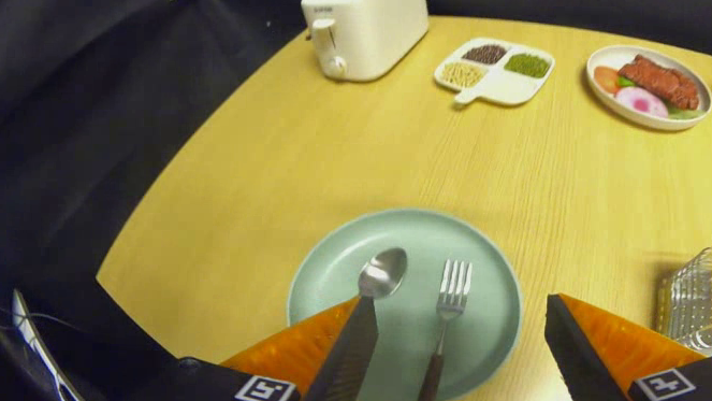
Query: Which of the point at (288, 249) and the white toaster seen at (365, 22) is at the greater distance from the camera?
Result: The white toaster seen at (365, 22)
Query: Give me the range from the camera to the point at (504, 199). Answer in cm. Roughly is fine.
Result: 33 centimeters
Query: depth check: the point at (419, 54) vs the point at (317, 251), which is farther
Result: The point at (419, 54)
